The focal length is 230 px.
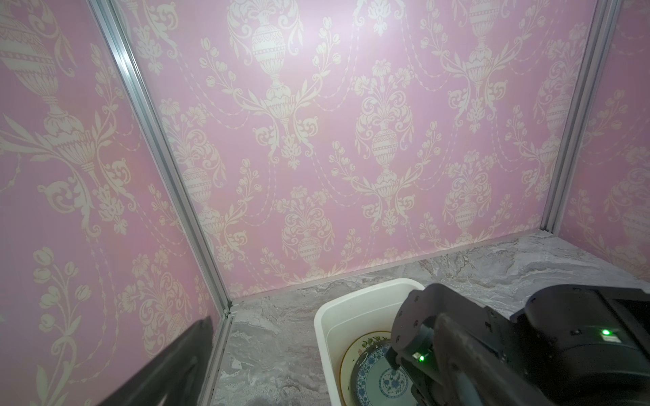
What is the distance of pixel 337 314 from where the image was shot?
46.7 cm

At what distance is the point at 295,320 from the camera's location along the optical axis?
2.176ft

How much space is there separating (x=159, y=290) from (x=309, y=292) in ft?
1.357

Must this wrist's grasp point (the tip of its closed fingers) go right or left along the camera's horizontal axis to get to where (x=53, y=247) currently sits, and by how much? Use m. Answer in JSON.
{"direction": "left", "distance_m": 0.382}

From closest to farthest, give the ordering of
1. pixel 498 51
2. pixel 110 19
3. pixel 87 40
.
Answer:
pixel 87 40
pixel 110 19
pixel 498 51

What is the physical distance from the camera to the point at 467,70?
0.634 meters

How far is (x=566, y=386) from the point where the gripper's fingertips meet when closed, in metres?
0.163

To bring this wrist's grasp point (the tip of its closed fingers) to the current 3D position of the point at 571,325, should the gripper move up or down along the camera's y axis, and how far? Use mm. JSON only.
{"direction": "down", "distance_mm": 28}

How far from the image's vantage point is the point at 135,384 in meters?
0.062

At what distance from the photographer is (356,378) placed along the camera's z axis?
0.442m

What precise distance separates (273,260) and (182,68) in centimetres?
56.2

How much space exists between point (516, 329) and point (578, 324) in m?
0.052

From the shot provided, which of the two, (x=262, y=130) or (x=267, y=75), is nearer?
(x=267, y=75)

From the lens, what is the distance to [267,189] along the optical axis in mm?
684

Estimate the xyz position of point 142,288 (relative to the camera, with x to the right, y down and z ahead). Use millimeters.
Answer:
(-370, 171, 468)

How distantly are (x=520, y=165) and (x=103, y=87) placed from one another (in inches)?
45.27

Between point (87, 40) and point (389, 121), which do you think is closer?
point (87, 40)

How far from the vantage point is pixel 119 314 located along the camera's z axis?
40.6 cm

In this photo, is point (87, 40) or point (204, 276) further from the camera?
point (204, 276)

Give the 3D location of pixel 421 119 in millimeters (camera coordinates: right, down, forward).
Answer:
(291, -218, 667)

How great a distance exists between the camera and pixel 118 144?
0.473 metres

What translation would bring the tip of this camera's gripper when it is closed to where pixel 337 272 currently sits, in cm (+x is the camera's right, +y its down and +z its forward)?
(5.3, 19.4, 72.1)

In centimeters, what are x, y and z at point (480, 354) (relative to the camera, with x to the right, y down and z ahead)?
(4.9, 4.5, 7.1)

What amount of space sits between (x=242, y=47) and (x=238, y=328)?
2.332 ft

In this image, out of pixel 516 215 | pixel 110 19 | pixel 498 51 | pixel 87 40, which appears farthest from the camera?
pixel 516 215

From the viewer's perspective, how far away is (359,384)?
0.435m

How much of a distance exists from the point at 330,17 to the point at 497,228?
2.812 feet
